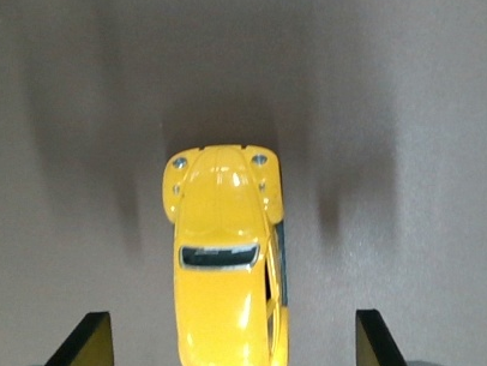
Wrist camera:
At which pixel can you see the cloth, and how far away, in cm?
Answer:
no cloth visible
Where in the image do you see the car, and how far from the camera (in cm)?
Answer:
[227, 271], 14.6 centimetres
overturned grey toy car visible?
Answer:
no
